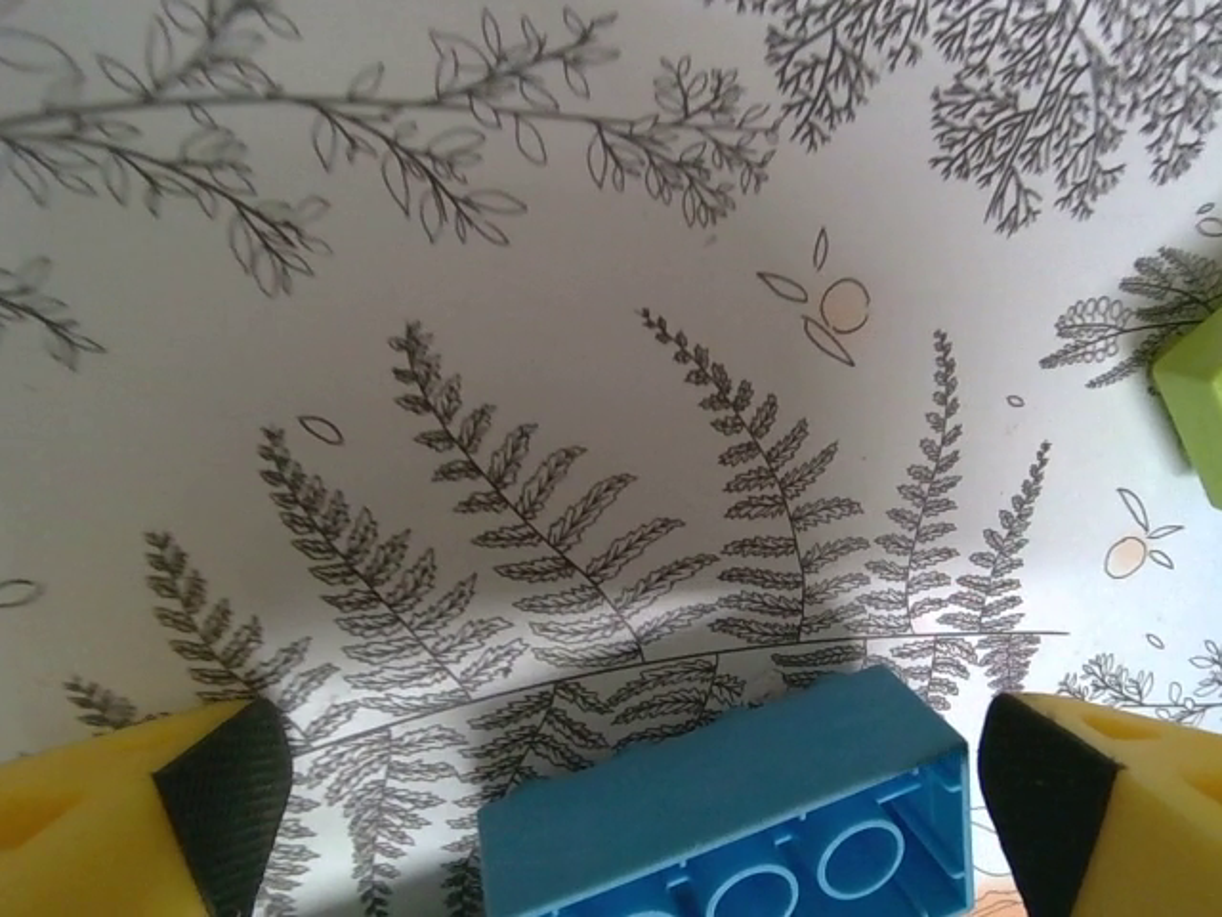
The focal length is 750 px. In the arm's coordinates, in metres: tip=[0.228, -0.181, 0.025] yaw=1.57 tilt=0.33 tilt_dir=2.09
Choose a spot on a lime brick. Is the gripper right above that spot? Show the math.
Lime brick: at (1196, 404)
Going straight down, the gripper lands at: (603, 674)
Error right in the picture ≈ 0.088 m
Error up in the picture ≈ 0.035 m
Picture right, in the arm's axes = (cos(yaw), sin(yaw)) = (cos(1.57), sin(1.57)) = (0.001, 1.000)
Picture up, in the arm's axes = (-sin(yaw), cos(yaw)) = (-1.000, 0.001)
Move = error right · picture right + error up · picture up = 0.088 · (0.001, 1.000) + 0.035 · (-1.000, 0.001) = (-0.035, 0.088) m
Target = tip + move = (0.228, -0.181) + (-0.035, 0.088) = (0.193, -0.093) m
Length of the move = √((-0.035)² + 0.088²) = 0.095 m
Lined up (within 0.02 m)? 0.095 ≥ 0.02, so no
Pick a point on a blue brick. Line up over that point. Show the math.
Blue brick: at (736, 810)
Going straight down, the gripper lands at: (603, 674)
Error right in the picture ≈ 0.013 m
Error up in the picture ≈ -0.012 m
Picture right, in the arm's axes = (cos(yaw), sin(yaw)) = (cos(1.57), sin(1.57)) = (0.001, 1.000)
Picture up, in the arm's axes = (-sin(yaw), cos(yaw)) = (-1.000, 0.001)
Move = error right · picture right + error up · picture up = 0.013 · (0.001, 1.000) + (-0.012) · (-1.000, 0.001) = (0.012, 0.013) m
Target = tip + move = (0.228, -0.181) + (0.012, 0.013) = (0.240, -0.168) m
Length of the move = √(0.012² + 0.013²) = 0.018 m
Lined up already (within 0.02 m)? 0.018 < 0.02, so yes
